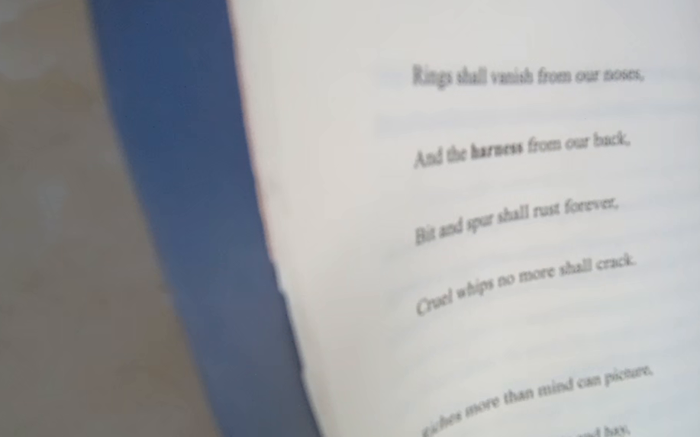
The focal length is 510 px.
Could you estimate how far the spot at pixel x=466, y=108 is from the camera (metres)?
Roughly 0.099 metres.
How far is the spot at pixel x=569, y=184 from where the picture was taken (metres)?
Roughly 0.110 metres.
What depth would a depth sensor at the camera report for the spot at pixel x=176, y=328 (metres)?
Roughly 0.119 metres.
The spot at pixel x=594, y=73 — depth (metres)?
Roughly 0.115 metres.
